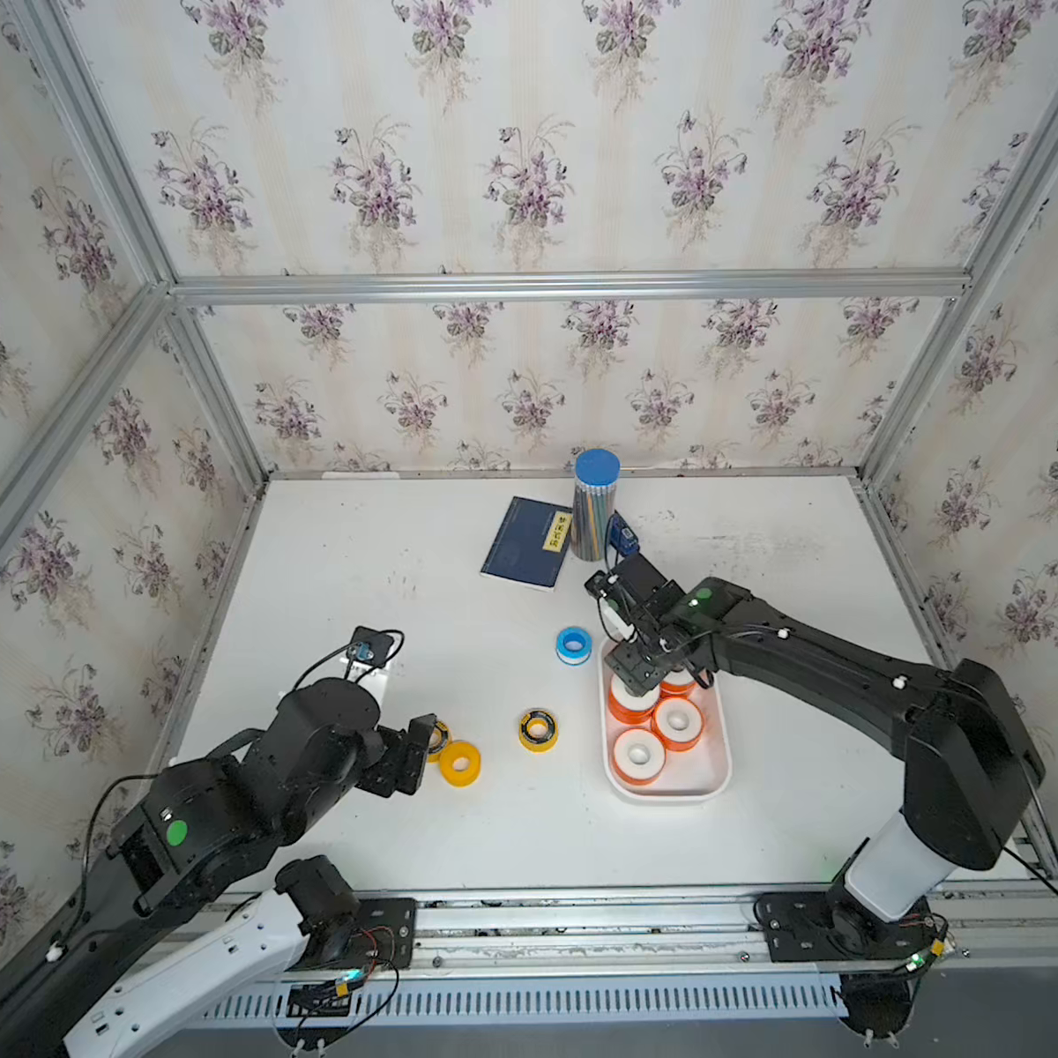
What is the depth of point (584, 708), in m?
0.919
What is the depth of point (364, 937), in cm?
73.8
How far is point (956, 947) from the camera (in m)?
0.719
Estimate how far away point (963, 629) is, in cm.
103.4
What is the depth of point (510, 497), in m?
1.195
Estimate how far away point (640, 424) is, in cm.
120.4
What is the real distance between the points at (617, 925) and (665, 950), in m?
0.060
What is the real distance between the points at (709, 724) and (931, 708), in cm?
45.0
